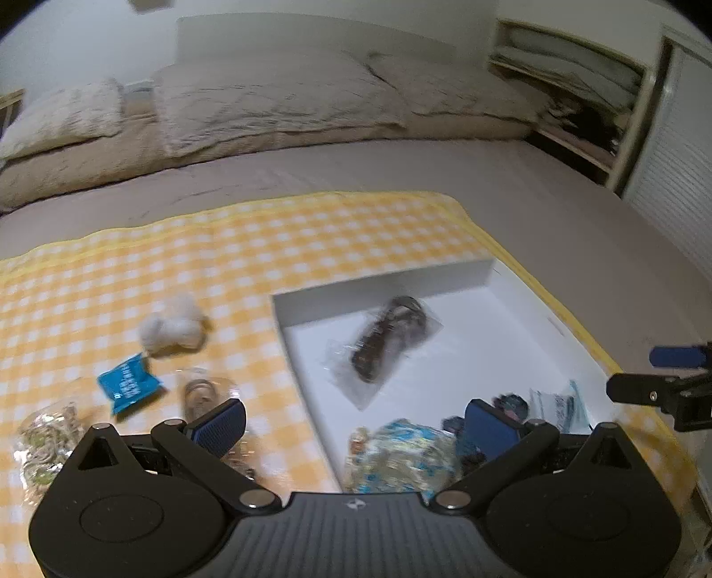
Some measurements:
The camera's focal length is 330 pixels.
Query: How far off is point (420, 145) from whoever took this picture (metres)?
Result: 0.887 metres
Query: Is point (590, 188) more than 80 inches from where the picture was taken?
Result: no
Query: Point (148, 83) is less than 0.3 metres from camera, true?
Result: no
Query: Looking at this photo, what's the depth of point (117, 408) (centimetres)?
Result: 24.4 centimetres
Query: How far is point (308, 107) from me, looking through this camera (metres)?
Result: 0.729 metres
